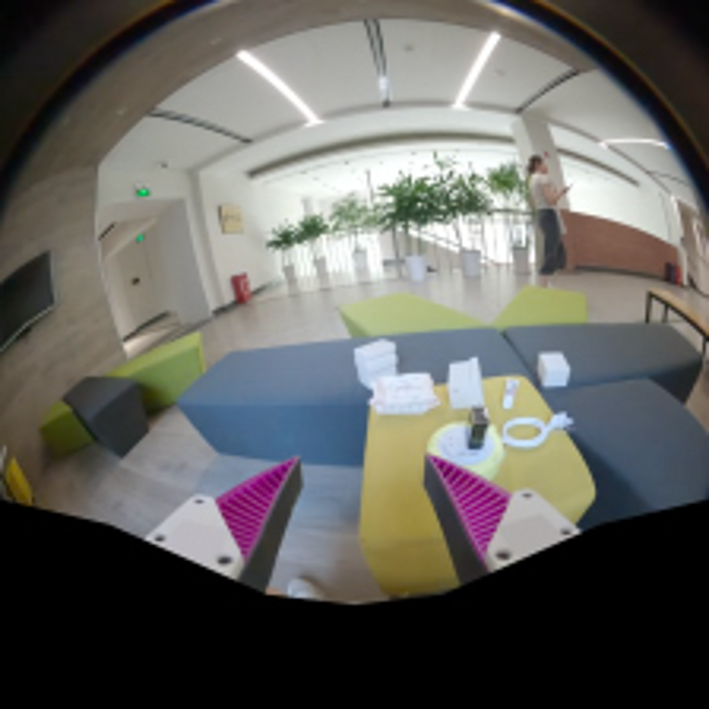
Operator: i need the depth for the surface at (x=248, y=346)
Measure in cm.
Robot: ~274.1cm.
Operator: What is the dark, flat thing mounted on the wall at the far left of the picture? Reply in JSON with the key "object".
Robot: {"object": "wall-mounted screen"}
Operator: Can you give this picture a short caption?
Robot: Gripper facing a colourful lounge seating area
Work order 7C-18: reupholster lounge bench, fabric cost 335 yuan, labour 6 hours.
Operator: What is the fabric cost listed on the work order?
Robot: The fabric cost listed is 335 yuan.
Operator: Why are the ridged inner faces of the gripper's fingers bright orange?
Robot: They aren't orange; the ridged faces are magenta.
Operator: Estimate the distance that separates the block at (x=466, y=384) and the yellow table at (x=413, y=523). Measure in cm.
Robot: ~30.6cm.
